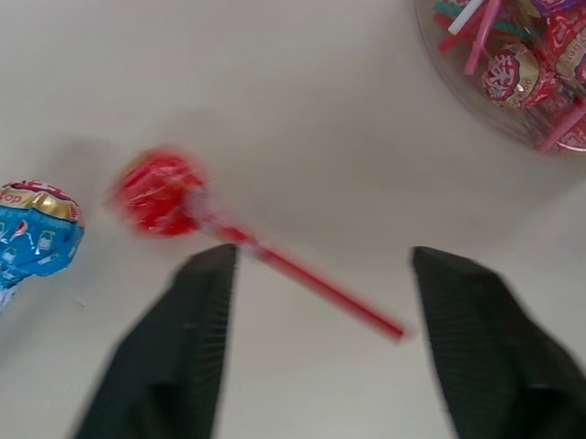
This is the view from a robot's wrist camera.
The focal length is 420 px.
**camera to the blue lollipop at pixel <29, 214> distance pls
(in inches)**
~4.9 in.

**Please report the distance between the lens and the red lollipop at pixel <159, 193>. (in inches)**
~5.3 in.

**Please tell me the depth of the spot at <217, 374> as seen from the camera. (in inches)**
~3.1 in.

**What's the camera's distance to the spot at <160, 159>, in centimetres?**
~13.7 cm.

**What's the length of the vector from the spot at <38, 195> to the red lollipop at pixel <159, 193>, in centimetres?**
~3.6 cm.

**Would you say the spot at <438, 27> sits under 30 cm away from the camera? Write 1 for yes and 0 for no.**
1

